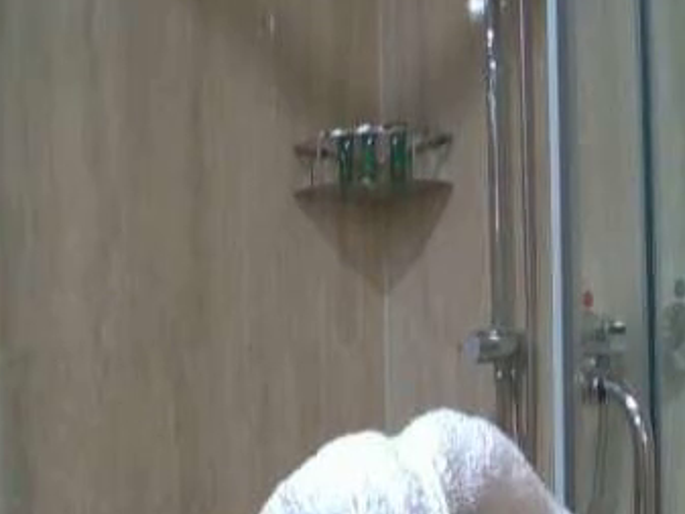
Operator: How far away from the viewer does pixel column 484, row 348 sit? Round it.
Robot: 100 centimeters.
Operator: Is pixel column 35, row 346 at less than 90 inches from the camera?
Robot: Yes.
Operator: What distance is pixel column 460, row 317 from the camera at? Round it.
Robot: 110 centimeters.
